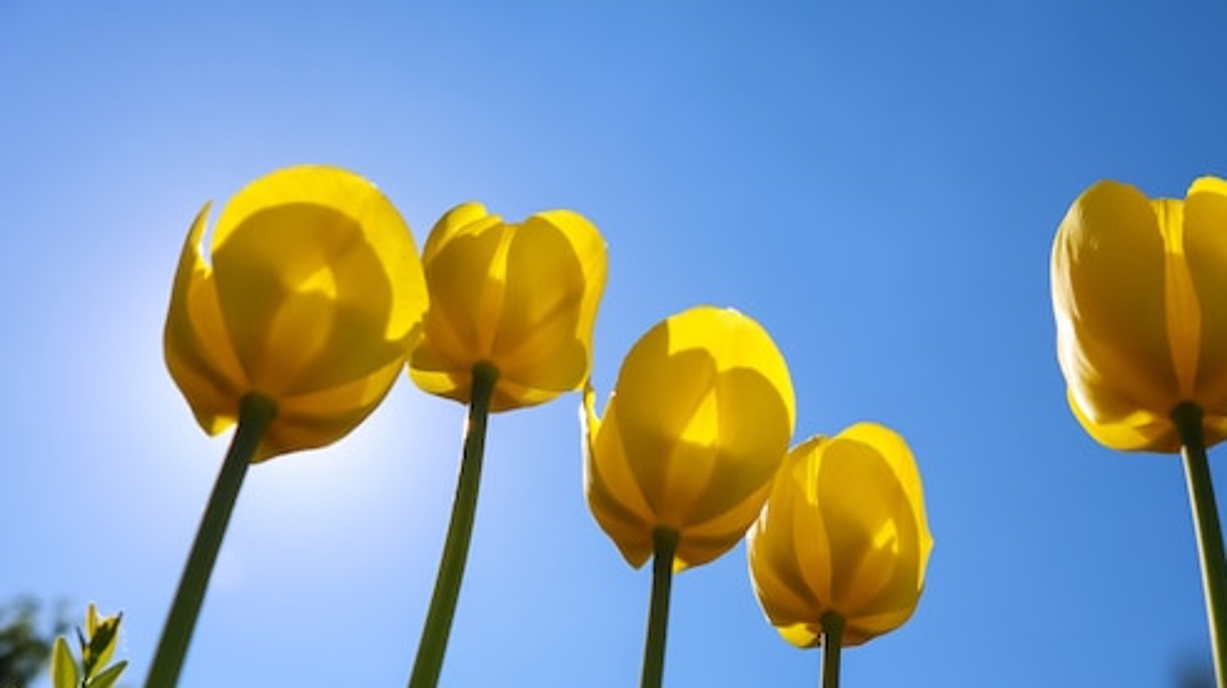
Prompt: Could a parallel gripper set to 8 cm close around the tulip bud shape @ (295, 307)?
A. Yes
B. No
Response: A

